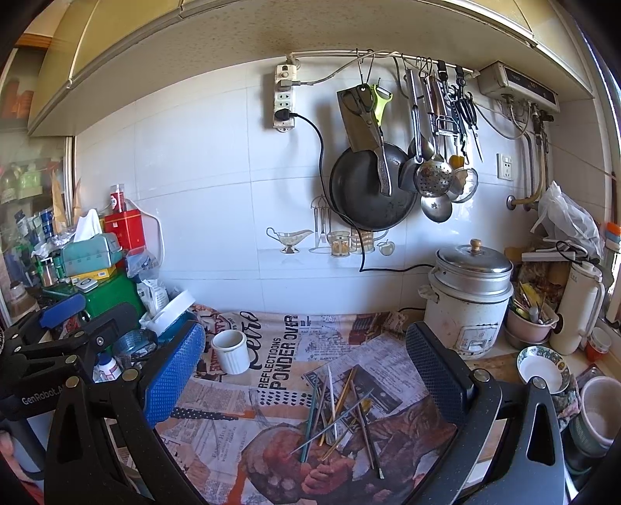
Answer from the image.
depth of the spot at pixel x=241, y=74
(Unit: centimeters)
54.8
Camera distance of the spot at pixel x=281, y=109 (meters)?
0.542
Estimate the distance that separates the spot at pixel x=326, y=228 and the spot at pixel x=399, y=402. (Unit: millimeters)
494
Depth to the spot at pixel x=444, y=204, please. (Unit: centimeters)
55.6
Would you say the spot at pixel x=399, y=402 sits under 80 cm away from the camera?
yes
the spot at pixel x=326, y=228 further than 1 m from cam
no
